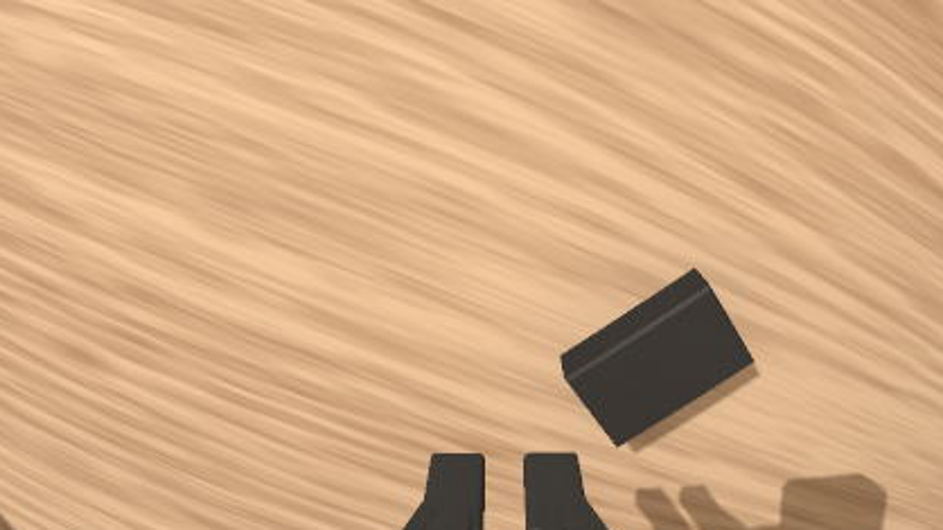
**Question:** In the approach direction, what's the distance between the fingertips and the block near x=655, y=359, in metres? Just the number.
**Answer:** 0.095

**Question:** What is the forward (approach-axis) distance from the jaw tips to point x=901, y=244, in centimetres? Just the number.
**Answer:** 11.5

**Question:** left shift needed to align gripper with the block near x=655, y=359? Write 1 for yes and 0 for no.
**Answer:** 0

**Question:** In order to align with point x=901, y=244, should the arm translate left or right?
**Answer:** right

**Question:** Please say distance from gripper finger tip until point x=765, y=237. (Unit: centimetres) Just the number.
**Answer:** 14.8

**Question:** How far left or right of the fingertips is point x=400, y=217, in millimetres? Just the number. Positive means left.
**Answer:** +34

